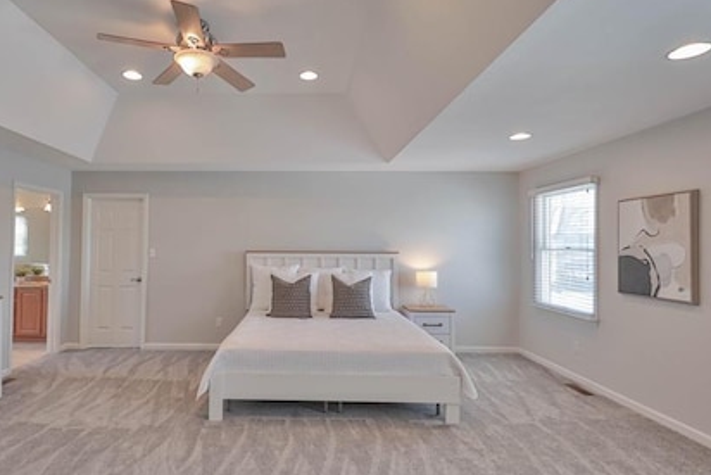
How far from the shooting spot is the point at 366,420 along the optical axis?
3166 millimetres

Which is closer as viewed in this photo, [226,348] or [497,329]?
[226,348]

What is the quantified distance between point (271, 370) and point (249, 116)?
9.26 ft

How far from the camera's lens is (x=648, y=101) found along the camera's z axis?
3.06m

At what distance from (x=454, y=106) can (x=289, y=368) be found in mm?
2269

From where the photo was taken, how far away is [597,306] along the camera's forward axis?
13.8ft

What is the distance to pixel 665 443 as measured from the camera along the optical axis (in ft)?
10.2

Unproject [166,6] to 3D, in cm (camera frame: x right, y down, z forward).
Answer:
(-131, -156, 268)

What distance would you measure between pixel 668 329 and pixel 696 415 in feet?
2.05

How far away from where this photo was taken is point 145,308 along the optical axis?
4989mm

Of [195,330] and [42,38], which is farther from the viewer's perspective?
[195,330]

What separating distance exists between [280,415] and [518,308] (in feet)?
12.1

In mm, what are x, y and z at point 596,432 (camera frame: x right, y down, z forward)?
(1735, 1464, 3198)

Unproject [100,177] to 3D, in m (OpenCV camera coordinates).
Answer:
(-3.47, -0.81, 5.06)

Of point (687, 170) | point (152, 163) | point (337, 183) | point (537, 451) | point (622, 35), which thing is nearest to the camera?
point (622, 35)

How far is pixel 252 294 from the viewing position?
16.3ft

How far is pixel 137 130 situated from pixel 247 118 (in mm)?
1285

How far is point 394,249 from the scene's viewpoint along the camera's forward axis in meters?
5.48

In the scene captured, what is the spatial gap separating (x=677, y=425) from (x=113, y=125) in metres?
5.87

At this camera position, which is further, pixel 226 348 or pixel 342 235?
pixel 342 235

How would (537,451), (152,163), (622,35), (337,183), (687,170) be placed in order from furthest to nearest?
(337,183) > (152,163) > (687,170) > (537,451) > (622,35)

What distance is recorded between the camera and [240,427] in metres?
2.87

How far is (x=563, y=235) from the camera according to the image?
16.0 ft
